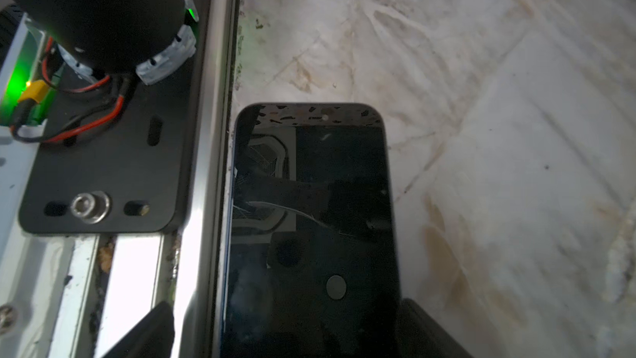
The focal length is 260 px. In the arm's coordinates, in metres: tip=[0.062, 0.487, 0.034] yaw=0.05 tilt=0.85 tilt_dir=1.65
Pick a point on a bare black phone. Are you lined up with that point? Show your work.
Bare black phone: pixel (311, 236)
Going straight down, the gripper lands at: (284, 311)
Offset right in the image ~ 0.011 m
Offset up in the image ~ 0.026 m
Image right, in the arm's axes = (cos(yaw), sin(yaw)) = (cos(0.05), sin(0.05)) = (0.999, 0.050)
Image up, in the arm's axes = (-sin(yaw), cos(yaw)) = (-0.050, 0.999)
Move = offset right * image right + offset up * image up = 0.011 * (0.999, 0.050) + 0.026 * (-0.050, 0.999) = (0.010, 0.027) m
New position = tip + move = (0.062, 0.487) + (0.010, 0.027) = (0.072, 0.514) m
Length of the move = sqrt(0.010**2 + 0.027**2) = 0.029 m
Lined up (within 0.02 m)? 0.029 >= 0.02, so no
